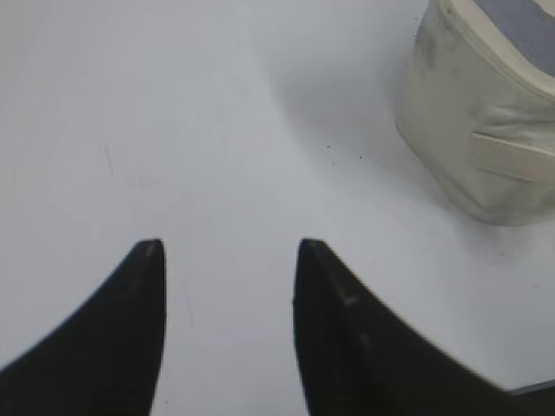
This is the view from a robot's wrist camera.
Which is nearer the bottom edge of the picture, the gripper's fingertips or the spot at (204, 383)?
the spot at (204, 383)
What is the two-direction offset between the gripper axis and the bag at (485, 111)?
17.0 cm right / 3.9 cm down
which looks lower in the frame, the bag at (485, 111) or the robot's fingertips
the robot's fingertips
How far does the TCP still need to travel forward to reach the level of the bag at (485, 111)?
23.7 cm
